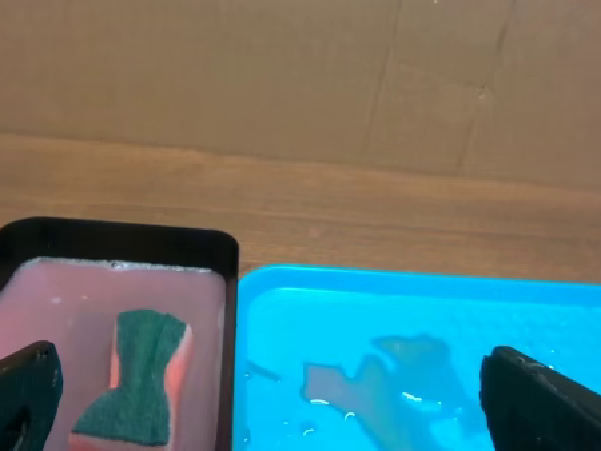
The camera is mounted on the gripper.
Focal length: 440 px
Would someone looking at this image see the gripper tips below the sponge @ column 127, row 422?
no
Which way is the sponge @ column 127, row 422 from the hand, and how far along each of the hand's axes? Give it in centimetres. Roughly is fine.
left: 7 cm; down: 12 cm; forward: 8 cm
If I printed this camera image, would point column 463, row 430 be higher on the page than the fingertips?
no
